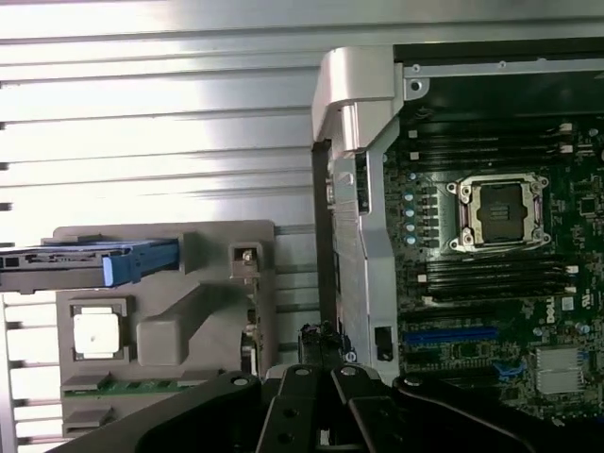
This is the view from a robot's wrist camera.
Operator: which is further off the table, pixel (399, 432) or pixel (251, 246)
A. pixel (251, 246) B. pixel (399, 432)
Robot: B. pixel (399, 432)
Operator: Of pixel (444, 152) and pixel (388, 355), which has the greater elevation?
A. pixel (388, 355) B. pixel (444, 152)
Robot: A. pixel (388, 355)
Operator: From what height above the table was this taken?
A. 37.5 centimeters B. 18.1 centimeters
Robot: A. 37.5 centimeters
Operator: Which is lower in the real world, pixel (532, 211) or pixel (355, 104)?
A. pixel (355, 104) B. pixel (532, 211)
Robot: B. pixel (532, 211)
